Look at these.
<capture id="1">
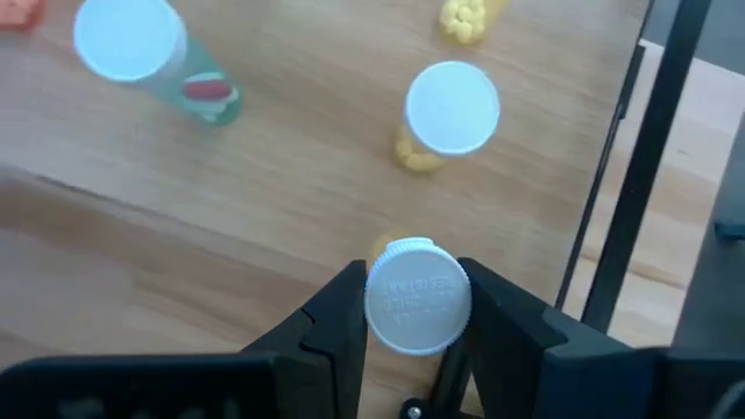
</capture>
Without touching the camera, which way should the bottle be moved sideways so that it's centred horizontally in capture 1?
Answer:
right
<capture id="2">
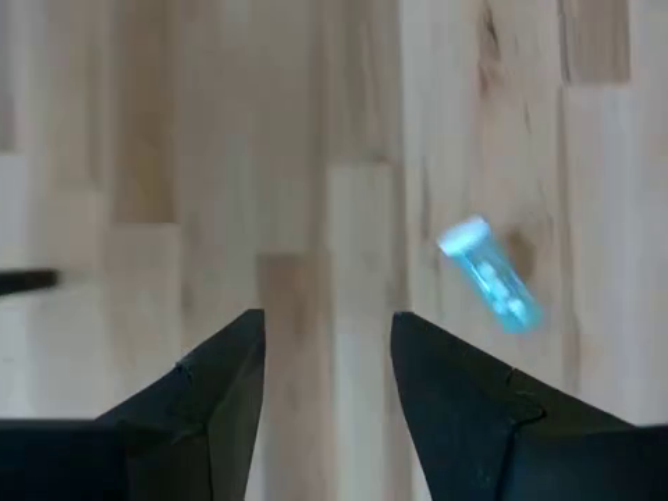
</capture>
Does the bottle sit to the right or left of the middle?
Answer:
right
